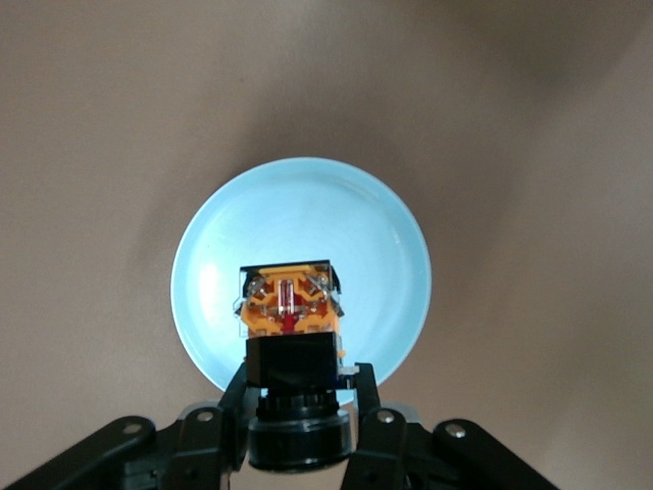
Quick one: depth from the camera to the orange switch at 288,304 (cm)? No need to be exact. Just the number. 14
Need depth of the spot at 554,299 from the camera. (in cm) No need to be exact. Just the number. 35
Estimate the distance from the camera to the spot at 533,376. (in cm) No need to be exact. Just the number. 35
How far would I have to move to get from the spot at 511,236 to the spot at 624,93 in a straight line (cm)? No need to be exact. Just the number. 16
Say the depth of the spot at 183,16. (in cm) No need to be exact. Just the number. 26
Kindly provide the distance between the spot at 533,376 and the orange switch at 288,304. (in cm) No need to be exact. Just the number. 30
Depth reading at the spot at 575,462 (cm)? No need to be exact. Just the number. 38
